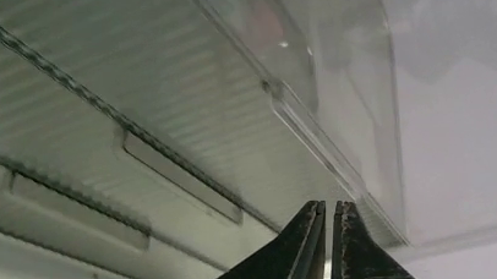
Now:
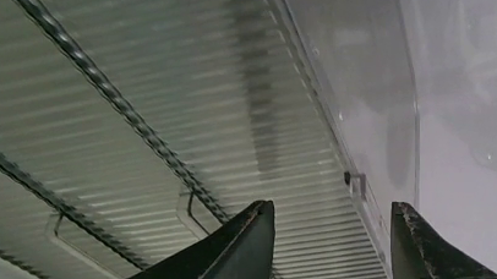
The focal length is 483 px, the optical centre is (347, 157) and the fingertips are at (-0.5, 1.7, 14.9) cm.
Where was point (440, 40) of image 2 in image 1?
out of view
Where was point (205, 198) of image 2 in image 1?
[138, 133]
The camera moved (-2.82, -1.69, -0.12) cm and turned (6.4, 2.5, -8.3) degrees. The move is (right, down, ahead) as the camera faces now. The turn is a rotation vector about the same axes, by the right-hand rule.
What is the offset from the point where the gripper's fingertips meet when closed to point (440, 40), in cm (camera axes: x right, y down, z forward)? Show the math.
Match in image 1: out of view, so can't triangulate
Depth ≈ 35.3 cm
Right of the camera = (x − centre x) × depth ÷ focal length = (440 − 347) × 35.3 ÷ 483 = 6.8 cm
Down from the camera = (y − centre y) × depth ÷ focal length = (40 − 157) × 35.3 ÷ 483 = -8.6 cm
From the fingertips = (right, down, depth) − fingertips = (6.8, -8.6, 35.3) − (-0.5, 1.7, 14.9) = (7.3, -10.3, 20.4) cm
Between the fingers? no
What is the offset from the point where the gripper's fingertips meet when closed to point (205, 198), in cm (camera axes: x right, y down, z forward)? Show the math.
Match in image 1: (138, 133)
Lens distortion: small
Corrected for the turn = (138, 133) rotated by (-6.4, -2.5, 8.3) degrees = (115, 155)
Disparity in x = 115 − 205 = -90 px
Pixels from centre = 115 − 347 = -232 px
Depth = (focal length × move right − pixels from centre × move ahead) ÷ disparity = (483 × (-2.82) − (-232) × (-0.12)) ÷ (-90) = (-1362.06 − 27.84) ÷ (-90) = -1389.9 ÷ (-90) = 15.4 cm
Right of the camera = (x − centre x) × depth ÷ focal length = (205 − 347) × 15.4 ÷ 483 = -4.5 cm
Down from the camera = (y − centre y) × depth ÷ focal length = (198 − 157) × 15.4 ÷ 483 = 1.3 cm
From the fingertips = (right, down, depth) − fingertips = (-4.5, 1.3, 15.4) − (-0.5, 1.7, 14.9) = (-4.0, -0.4, 0.5) cm
Between the fingers? maybe
